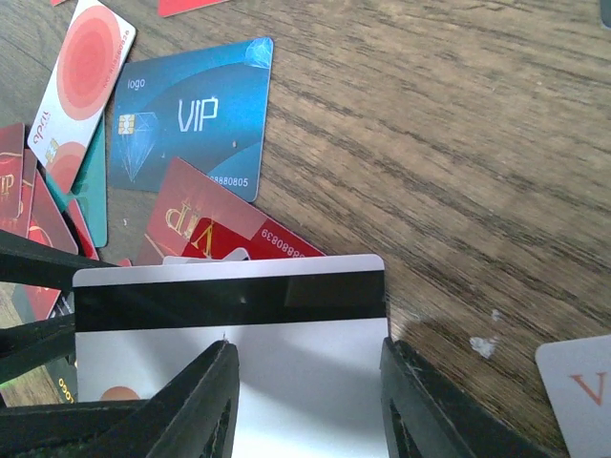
Q: If this photo were rotated 90 degrees clockwise, would the blue VIP card at (194, 105) end up nearer the bottom or top?
Options: top | bottom
A: top
Q: If the robot kept only the right half of the image, would the red VIP card at (200, 219) still be visible?
Options: no | yes
A: no
